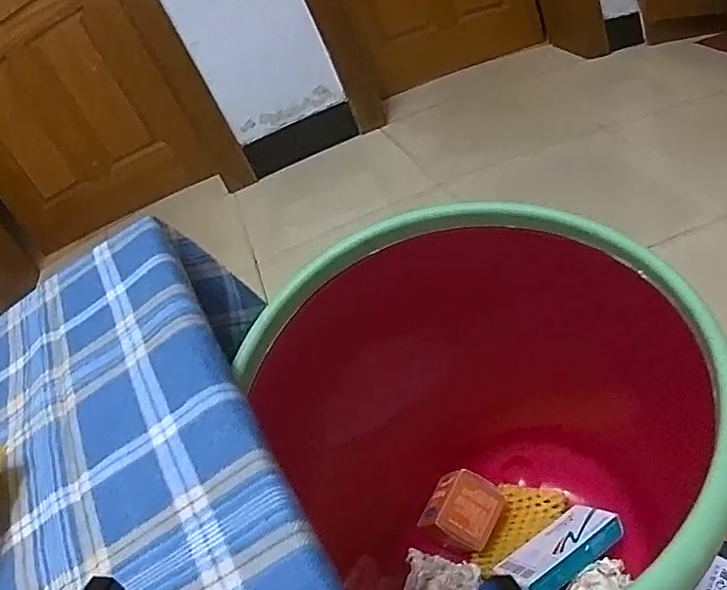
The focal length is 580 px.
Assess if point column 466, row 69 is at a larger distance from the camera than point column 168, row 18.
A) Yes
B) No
A)
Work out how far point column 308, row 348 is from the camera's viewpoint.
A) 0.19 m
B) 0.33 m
B)
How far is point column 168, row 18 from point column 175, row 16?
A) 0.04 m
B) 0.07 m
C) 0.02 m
C)
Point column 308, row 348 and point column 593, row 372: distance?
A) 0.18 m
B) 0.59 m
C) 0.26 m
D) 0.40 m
A)
